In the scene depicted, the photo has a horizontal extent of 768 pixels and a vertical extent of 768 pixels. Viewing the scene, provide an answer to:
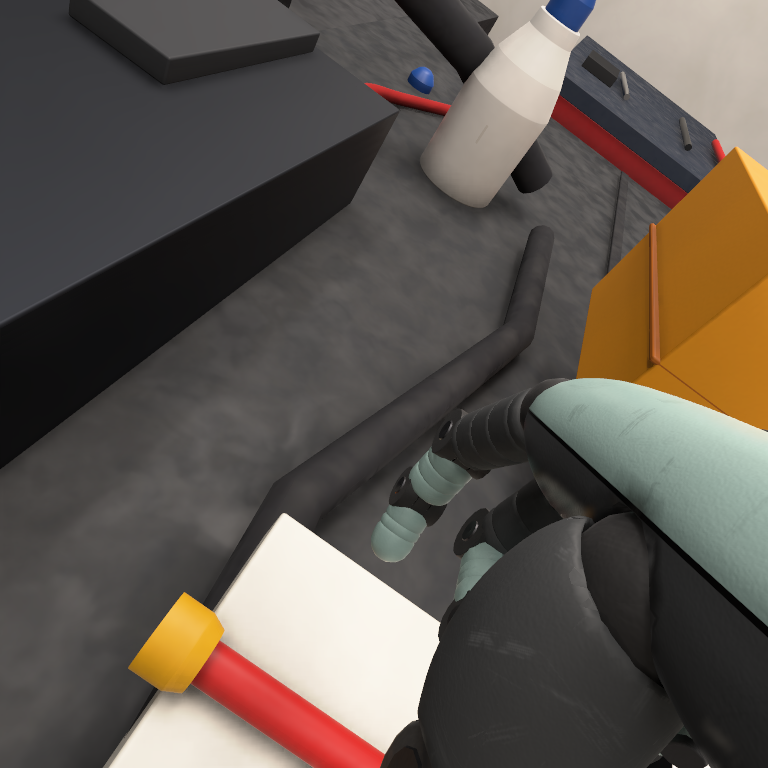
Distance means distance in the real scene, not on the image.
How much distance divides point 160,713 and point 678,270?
431 millimetres

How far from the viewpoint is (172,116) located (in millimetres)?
373

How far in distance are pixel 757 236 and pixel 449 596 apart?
306mm

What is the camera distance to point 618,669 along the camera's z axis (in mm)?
66

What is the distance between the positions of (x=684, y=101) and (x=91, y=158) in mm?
2730

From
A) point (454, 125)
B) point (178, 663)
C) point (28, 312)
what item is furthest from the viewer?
point (454, 125)

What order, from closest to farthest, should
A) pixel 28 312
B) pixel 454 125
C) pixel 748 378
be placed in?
1. pixel 28 312
2. pixel 748 378
3. pixel 454 125

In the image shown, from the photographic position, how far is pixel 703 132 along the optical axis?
1.963 m

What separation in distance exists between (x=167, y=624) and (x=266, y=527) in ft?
0.326

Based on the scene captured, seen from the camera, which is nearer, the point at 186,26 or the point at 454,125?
the point at 186,26

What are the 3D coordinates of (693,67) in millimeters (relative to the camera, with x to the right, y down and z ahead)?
(1261, -1289, 2310)

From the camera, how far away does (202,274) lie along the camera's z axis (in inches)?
15.10

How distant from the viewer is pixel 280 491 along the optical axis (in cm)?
33.0

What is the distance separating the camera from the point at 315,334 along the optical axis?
494mm

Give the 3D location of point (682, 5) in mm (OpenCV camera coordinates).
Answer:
(1167, -1480, 2217)

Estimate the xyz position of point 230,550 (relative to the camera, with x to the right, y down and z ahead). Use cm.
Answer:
(-9.2, 9.9, 33.9)

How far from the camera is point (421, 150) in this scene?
86.8 centimetres

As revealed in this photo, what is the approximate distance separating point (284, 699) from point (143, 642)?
4.25 inches

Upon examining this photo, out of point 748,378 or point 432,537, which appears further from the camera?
point 432,537

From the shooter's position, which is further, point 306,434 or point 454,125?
point 454,125

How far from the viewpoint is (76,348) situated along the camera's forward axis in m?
0.292

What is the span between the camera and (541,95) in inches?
28.23

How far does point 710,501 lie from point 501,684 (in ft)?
0.111
